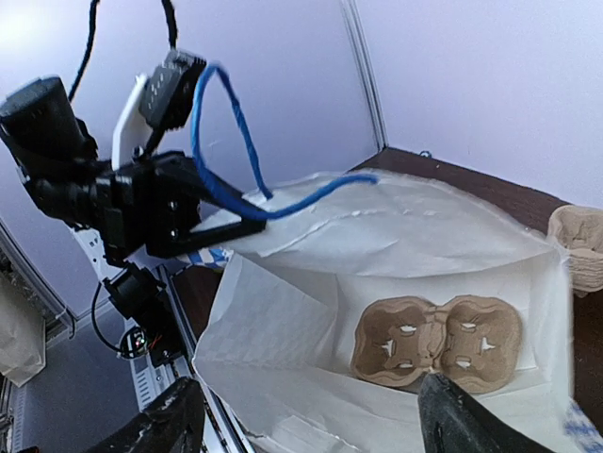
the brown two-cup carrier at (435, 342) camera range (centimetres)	29.5
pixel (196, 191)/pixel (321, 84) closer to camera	pixel (196, 191)
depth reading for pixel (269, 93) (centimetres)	73.2
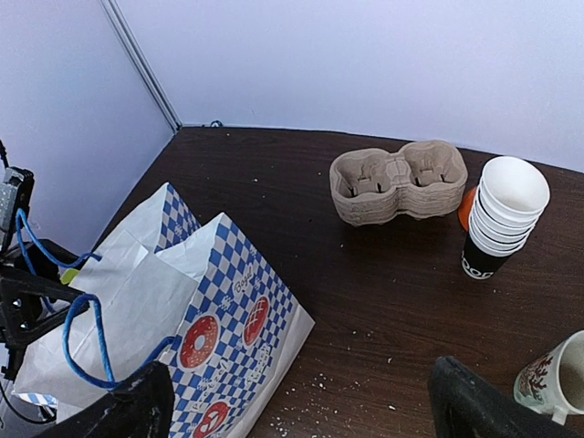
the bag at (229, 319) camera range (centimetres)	26.9
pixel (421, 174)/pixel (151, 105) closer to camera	pixel (421, 174)
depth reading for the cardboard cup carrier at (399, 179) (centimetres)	44.8
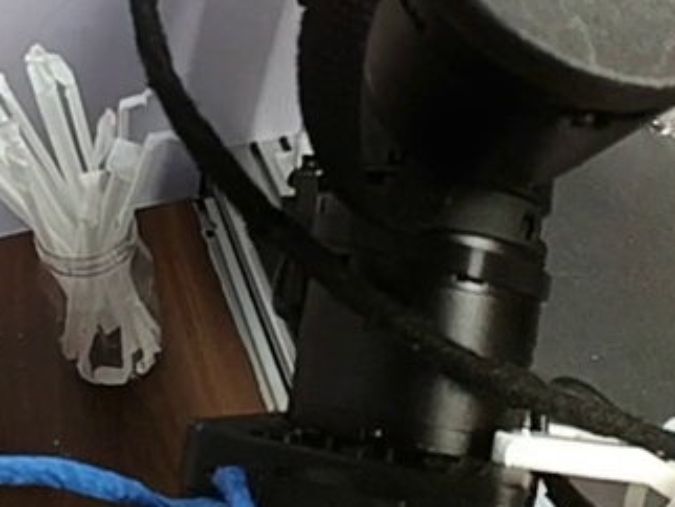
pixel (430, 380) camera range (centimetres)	14.0
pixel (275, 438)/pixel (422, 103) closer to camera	pixel (422, 103)
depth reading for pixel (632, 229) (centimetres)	61.5
